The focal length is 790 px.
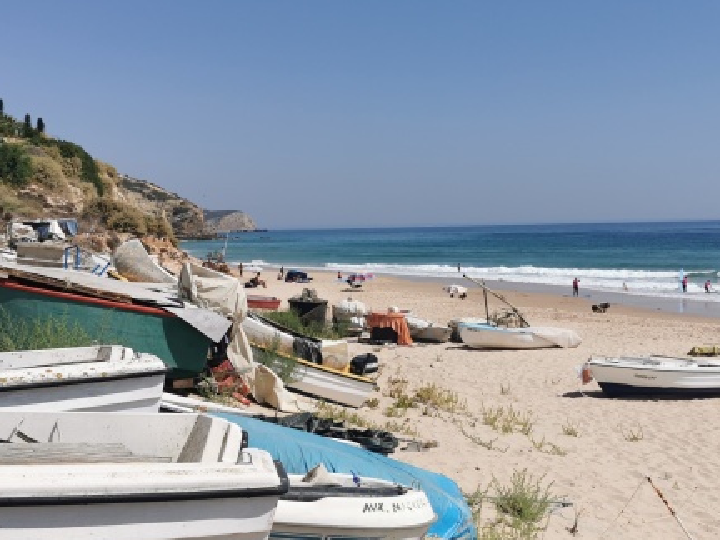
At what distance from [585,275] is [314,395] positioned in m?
42.2

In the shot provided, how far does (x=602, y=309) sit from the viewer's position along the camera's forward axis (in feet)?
95.8

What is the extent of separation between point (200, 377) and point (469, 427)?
3.56 m

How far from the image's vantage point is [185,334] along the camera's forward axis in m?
8.79

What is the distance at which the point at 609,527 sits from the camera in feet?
23.3

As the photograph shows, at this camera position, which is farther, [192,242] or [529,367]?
[192,242]

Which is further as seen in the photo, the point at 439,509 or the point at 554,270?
the point at 554,270

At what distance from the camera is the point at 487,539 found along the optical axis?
20.6 feet

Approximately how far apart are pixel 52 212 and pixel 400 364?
61.4ft

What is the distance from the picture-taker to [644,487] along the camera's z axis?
8489 millimetres

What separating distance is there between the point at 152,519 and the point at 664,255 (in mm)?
69929

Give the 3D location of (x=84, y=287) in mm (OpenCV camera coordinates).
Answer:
(-3028, 198, 8633)

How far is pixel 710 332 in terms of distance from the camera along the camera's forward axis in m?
24.0

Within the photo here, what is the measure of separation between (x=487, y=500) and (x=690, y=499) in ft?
8.23

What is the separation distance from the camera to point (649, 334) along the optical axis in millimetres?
23350

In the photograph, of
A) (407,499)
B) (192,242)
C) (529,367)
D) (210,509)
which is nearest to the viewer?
(210,509)

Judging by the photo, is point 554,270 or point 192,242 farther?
point 192,242

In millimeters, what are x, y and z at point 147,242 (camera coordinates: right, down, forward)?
(-6823, -864, 25287)

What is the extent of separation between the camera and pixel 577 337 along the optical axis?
1912 centimetres

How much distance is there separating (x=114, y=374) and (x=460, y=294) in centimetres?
2698

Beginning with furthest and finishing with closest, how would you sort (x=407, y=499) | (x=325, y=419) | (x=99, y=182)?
(x=99, y=182) > (x=325, y=419) > (x=407, y=499)

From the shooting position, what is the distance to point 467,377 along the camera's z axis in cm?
1471

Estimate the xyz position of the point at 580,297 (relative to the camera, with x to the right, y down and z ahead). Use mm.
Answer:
(10244, 1304, 36589)
